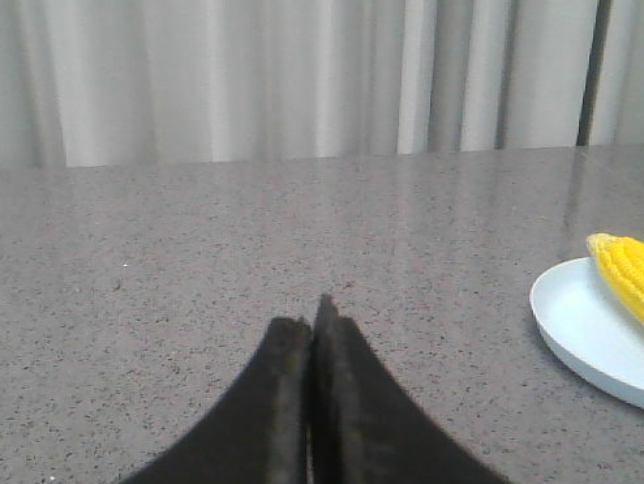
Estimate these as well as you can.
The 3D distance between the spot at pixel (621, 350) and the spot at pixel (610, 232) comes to 8.0in.
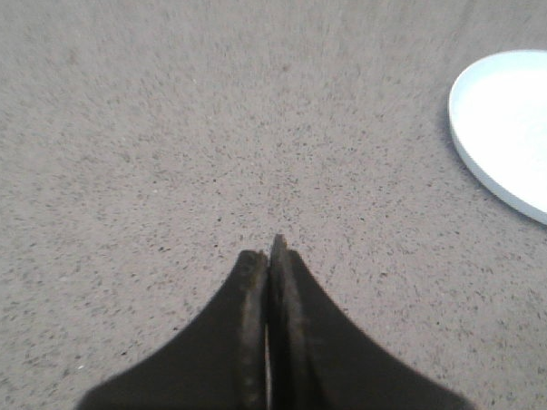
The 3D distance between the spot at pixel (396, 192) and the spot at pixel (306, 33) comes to 7.7in.
